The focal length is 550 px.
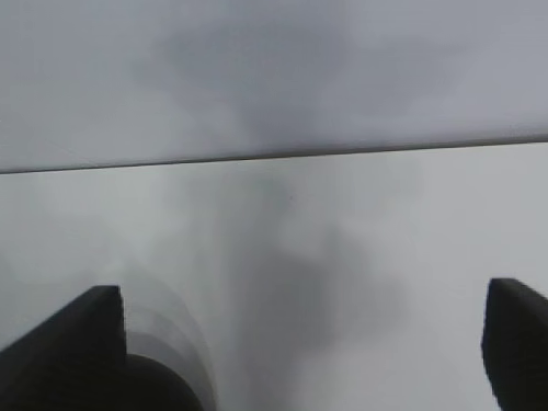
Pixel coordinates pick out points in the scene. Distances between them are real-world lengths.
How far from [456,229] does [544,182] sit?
6.8 centimetres

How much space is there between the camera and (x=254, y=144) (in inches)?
19.01

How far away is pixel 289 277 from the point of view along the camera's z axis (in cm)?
40.7

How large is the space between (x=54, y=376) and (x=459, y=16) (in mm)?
357

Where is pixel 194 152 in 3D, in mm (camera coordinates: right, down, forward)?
(-73, -48, 502)

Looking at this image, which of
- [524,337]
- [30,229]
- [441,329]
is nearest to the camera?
[524,337]

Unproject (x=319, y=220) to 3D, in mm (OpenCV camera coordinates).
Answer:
(34, 12, 414)

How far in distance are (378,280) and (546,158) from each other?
14.6 centimetres

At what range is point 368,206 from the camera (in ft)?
1.331

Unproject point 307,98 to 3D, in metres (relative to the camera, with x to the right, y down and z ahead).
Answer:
(0.027, -0.087, 0.438)

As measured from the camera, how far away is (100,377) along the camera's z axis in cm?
10.9

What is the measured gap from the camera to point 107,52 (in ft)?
1.388

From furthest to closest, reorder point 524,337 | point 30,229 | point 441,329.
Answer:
point 30,229 → point 441,329 → point 524,337

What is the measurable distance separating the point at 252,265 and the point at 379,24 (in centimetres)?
20.0

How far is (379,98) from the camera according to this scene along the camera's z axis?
0.430 m

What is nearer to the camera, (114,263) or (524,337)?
(524,337)

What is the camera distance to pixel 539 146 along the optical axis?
38.7 cm

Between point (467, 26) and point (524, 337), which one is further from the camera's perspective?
point (467, 26)

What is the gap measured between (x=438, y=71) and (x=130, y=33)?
232mm

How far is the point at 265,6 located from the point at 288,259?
0.603ft

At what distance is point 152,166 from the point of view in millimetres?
485

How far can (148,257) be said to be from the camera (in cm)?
45.3

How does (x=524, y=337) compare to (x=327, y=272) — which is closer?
(x=524, y=337)
